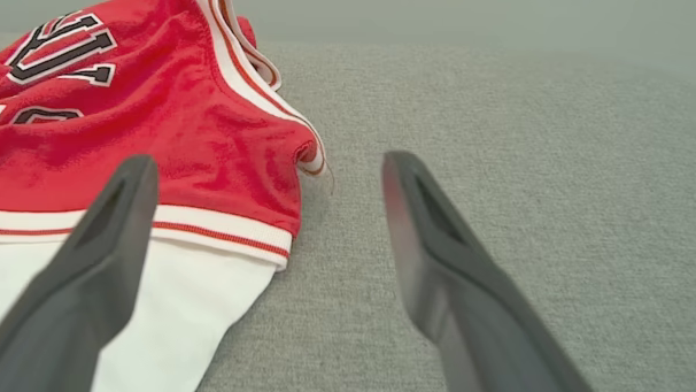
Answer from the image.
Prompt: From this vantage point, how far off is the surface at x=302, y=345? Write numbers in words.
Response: twenty-two centimetres

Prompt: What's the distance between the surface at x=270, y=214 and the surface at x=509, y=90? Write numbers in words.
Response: twenty-three centimetres

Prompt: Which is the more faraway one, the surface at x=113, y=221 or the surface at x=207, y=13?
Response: the surface at x=207, y=13

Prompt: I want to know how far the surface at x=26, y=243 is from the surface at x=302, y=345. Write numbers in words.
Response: twelve centimetres

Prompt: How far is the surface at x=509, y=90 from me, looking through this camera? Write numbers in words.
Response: forty-one centimetres

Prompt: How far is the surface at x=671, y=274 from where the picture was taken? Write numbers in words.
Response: twenty-nine centimetres

